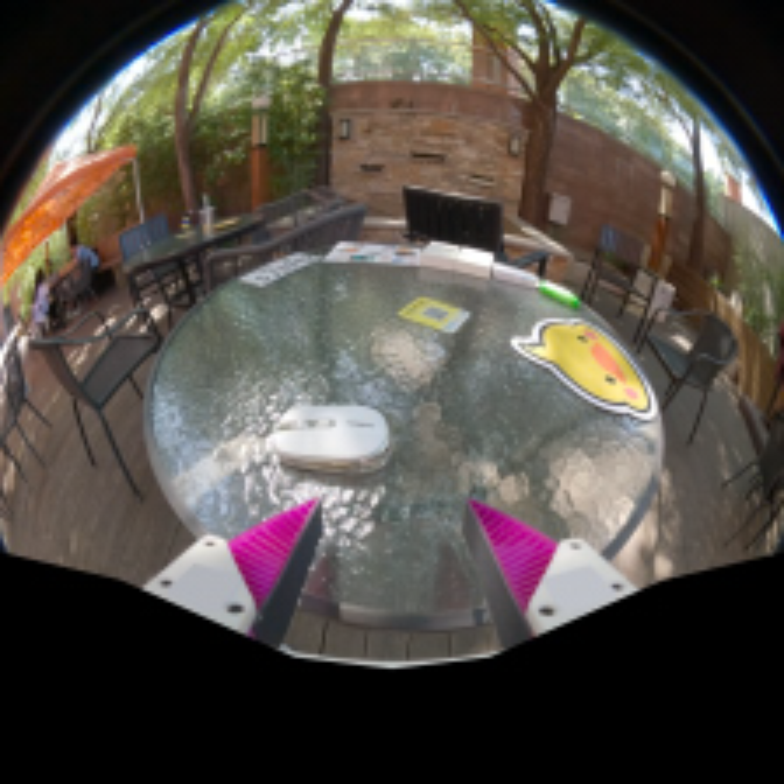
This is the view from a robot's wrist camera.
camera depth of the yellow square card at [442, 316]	44.0 cm
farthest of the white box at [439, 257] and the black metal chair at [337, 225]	The black metal chair
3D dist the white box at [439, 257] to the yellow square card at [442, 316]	22.8 cm
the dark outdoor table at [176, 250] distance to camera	87.7 cm
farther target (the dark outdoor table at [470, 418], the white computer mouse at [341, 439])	The dark outdoor table
